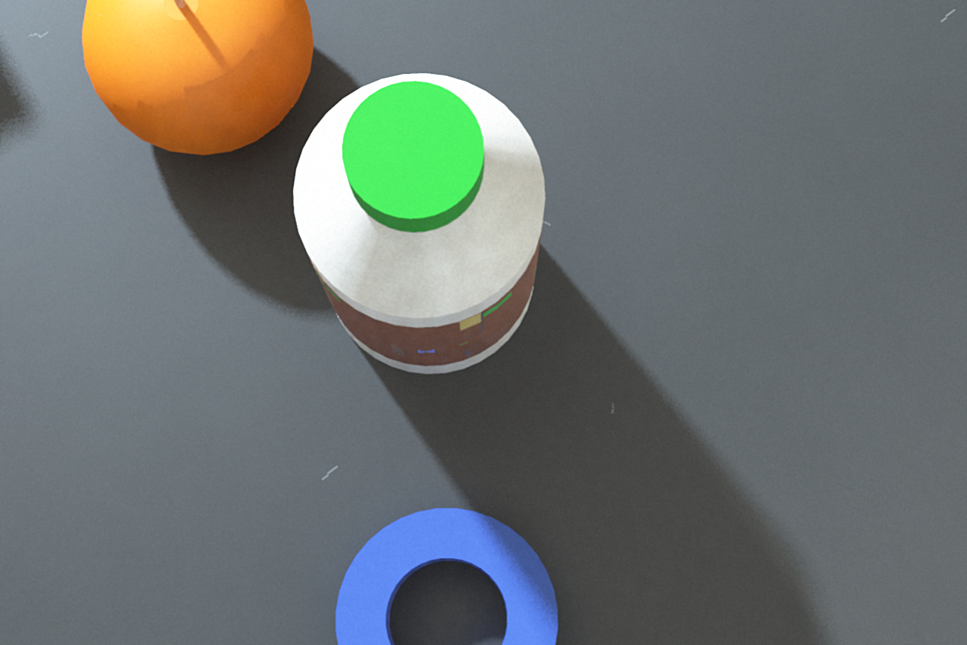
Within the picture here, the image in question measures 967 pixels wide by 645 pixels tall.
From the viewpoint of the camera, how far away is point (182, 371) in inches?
18.97

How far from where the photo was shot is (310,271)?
0.487 meters

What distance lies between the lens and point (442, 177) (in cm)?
36.1

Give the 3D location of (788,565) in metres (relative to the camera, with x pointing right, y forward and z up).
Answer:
(0.083, 0.472, -0.066)

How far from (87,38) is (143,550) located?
0.139 m

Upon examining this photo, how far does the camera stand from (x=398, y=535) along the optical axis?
45.5 centimetres

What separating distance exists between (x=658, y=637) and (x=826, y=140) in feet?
0.487

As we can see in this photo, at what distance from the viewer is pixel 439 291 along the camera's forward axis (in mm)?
389

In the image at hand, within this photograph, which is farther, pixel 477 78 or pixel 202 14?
pixel 477 78

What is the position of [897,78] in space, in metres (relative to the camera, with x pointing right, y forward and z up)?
(0.119, 0.497, 0.070)

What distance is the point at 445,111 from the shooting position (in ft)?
1.192

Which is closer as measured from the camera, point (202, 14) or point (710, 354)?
point (202, 14)

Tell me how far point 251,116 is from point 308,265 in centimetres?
5.1

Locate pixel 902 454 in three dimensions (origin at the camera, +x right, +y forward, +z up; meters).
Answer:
(0.116, 0.478, -0.036)

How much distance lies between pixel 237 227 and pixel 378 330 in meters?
0.085

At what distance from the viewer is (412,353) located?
0.447 m

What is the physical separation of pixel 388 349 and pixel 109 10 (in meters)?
0.113

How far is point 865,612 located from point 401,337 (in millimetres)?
152

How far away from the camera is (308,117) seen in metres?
0.495

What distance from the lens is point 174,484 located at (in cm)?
47.6
